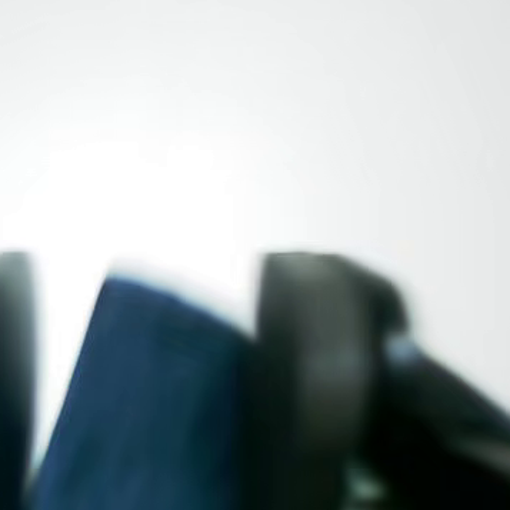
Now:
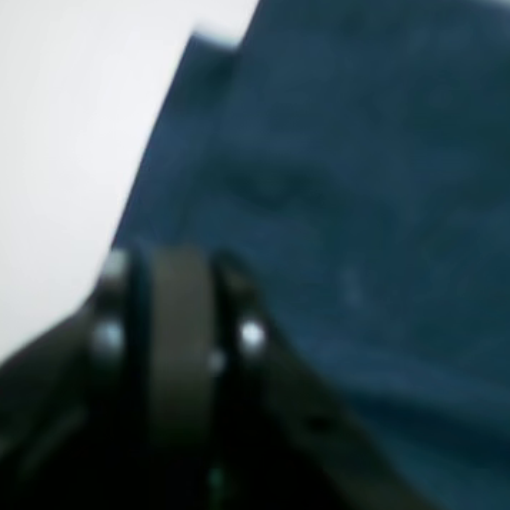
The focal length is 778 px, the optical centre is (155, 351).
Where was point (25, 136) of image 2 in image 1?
out of view
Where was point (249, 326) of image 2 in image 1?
on the gripper
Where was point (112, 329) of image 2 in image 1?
on the gripper
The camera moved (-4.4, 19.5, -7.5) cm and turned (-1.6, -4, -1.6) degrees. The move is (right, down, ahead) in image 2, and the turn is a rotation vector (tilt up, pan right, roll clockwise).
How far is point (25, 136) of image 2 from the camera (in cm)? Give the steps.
Same point in image 1: out of view, so can't triangulate
Estimated depth ≈ 16.9 cm
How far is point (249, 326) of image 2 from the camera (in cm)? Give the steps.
Same point in image 1: it moves with the camera, so can't triangulate
Estimated depth ≈ 10.4 cm
